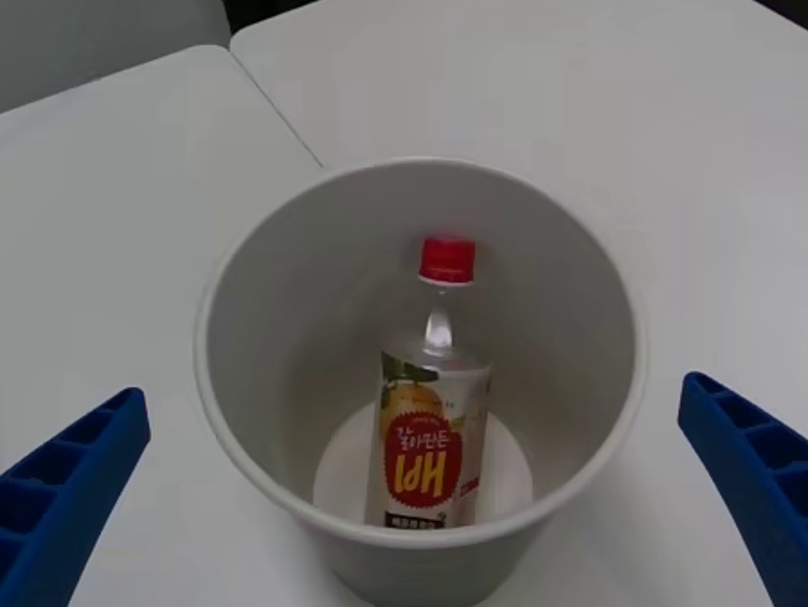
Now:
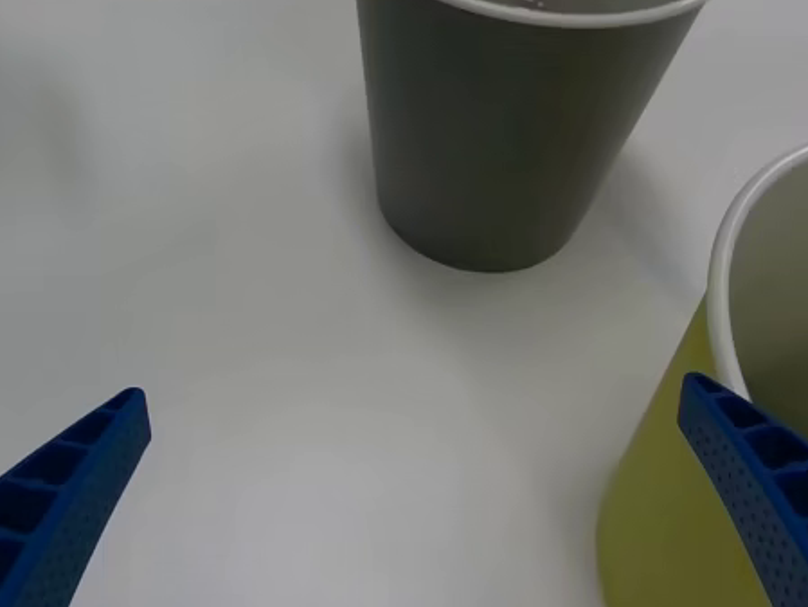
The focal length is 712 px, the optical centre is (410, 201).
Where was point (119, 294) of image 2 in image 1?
out of view
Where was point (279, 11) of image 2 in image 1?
[196, 284]
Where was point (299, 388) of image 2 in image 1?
out of view
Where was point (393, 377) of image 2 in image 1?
out of view
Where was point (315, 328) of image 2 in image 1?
out of view
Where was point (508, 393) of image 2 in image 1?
out of view
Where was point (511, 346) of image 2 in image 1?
out of view
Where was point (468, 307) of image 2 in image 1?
out of view
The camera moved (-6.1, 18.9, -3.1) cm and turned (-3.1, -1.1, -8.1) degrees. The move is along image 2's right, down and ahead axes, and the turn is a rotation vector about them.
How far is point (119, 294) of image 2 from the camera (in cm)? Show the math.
Same point in image 1: out of view, so can't triangulate
Depth by eye ≈ 44.7 cm
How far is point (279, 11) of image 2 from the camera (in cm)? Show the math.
Same point in image 1: (196, 284)
Lens distortion: small
With the camera's turn undone = (196, 284) rotated by (3.1, 1.1, 8.1) degrees = (205, 215)
Shift in y = 215 - 11 = 204 px
Pixels from centre = 215 - 201 = 14 px
Depth = (focal length · move down - pixels from centre · move ahead) / shift = (712 · 18.9 - 14 · (-3.1)) / 204 = (13456.8 - (-43.4)) / 204 = 13500.2 / 204 = 66.2 cm
